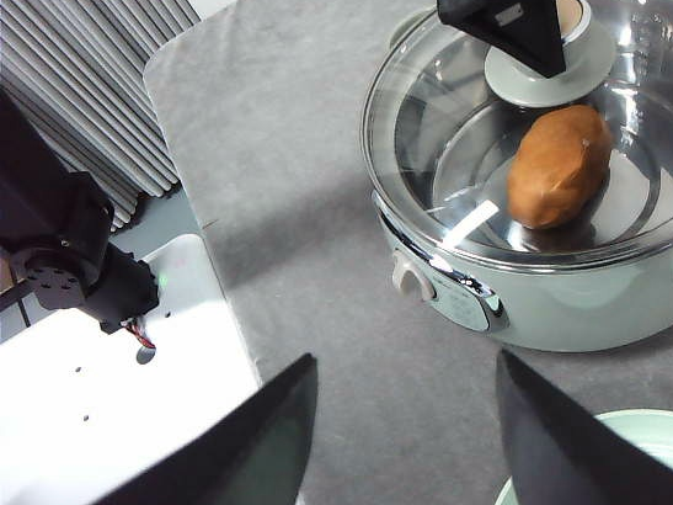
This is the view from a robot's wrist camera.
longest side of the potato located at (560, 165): 9.0 centimeters
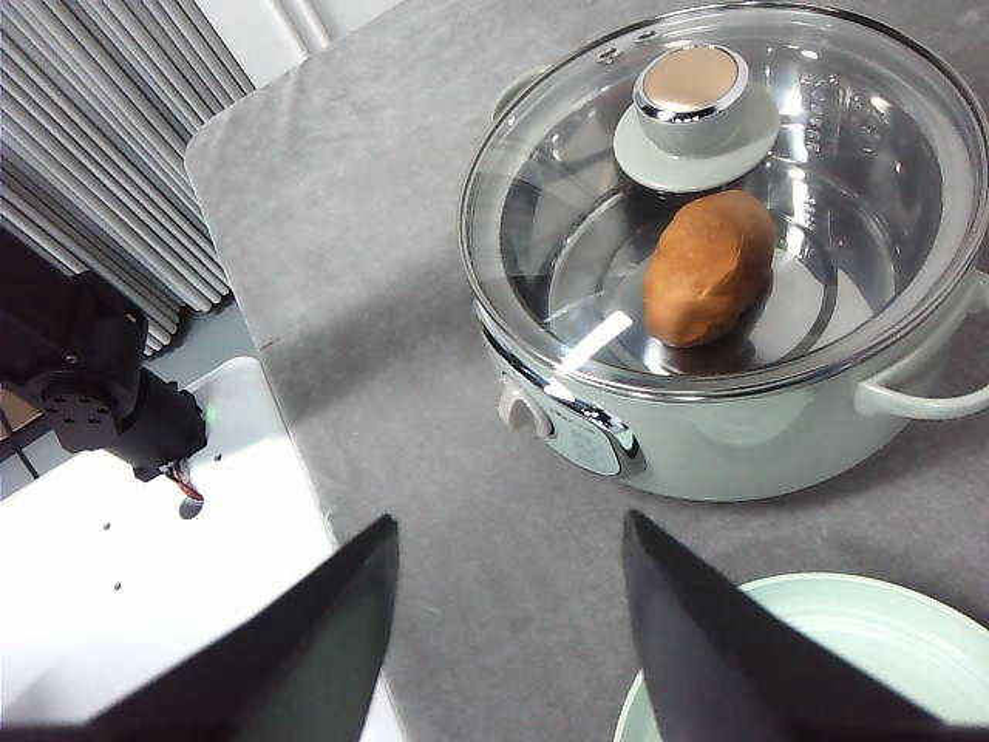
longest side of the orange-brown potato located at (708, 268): 9.0 centimeters
